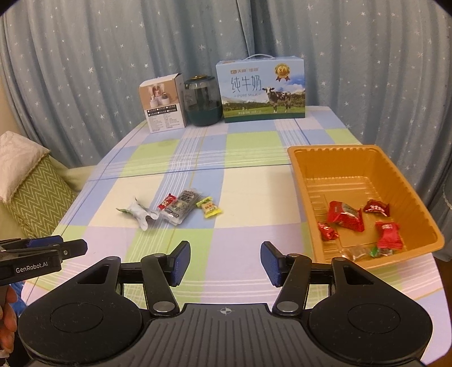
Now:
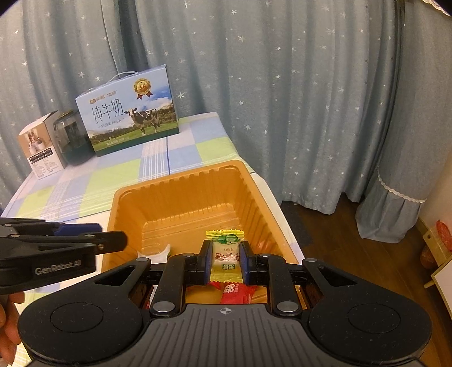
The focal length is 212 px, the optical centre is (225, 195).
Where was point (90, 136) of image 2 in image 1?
[224, 102]
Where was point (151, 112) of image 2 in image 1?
[286, 94]
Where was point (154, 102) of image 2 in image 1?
[290, 86]
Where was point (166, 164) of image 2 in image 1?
[305, 139]
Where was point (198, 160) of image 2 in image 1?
[332, 142]
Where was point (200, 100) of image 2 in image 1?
[315, 94]
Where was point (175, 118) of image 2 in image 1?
[304, 105]
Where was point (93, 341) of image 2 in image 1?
on the gripper
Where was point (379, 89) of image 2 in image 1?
out of view
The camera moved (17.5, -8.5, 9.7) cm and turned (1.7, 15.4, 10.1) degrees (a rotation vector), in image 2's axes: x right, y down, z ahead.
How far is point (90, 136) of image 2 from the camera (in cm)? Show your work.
In image 1: (224, 102)
Lens distortion: too large to triangulate
Depth by eye ≈ 51.6 cm
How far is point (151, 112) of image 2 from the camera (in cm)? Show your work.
In image 1: (286, 94)
Lens distortion: too large to triangulate
Depth by eye ≈ 53.1 cm
